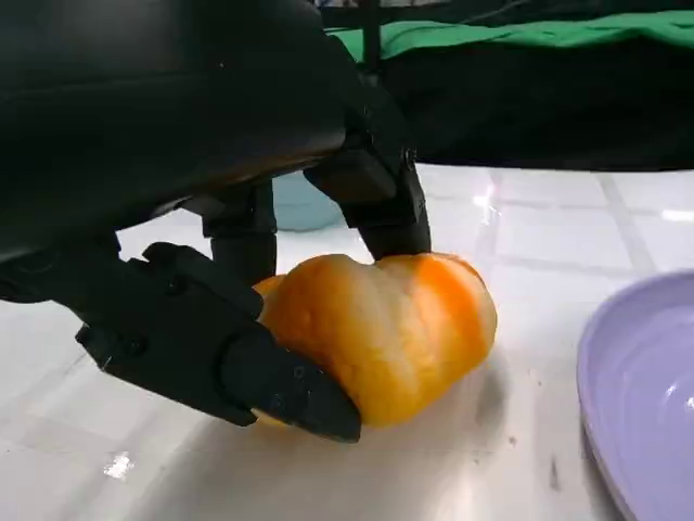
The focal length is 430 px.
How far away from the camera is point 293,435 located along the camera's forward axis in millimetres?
162

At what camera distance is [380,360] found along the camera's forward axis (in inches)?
4.43

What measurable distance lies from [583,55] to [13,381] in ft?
1.908

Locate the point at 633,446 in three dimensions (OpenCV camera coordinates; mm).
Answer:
(93, 61, 139)

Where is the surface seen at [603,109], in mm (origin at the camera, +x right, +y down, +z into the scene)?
(299, -183, 504)

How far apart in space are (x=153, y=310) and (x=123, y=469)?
0.108 metres

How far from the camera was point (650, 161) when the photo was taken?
1.681ft

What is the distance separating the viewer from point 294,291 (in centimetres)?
12.1

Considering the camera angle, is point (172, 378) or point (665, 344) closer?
point (172, 378)

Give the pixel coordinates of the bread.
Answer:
[381, 331]

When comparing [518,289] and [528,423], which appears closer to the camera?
[528,423]

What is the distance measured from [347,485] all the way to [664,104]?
568 mm

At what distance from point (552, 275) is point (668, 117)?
1.324 ft

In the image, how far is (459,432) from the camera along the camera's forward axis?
158 mm

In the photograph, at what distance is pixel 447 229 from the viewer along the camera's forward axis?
0.296 metres

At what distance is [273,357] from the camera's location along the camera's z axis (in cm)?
9.8

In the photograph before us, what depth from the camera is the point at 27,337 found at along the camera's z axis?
0.225 meters

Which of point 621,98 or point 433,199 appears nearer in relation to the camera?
point 433,199
